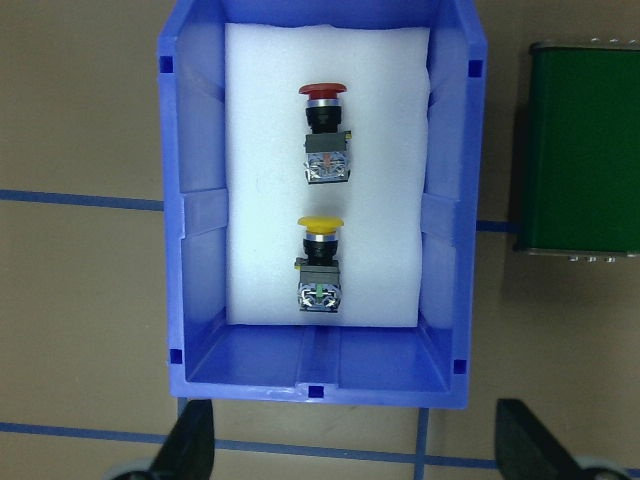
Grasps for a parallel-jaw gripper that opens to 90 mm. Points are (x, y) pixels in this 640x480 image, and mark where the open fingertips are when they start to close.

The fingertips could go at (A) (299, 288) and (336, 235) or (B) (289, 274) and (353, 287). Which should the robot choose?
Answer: B

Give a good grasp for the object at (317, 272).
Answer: [[285, 261], [350, 262]]

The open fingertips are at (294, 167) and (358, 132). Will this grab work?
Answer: Yes

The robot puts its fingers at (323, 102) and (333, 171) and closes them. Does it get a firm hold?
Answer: No

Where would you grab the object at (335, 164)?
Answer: [[294, 139], [362, 135]]

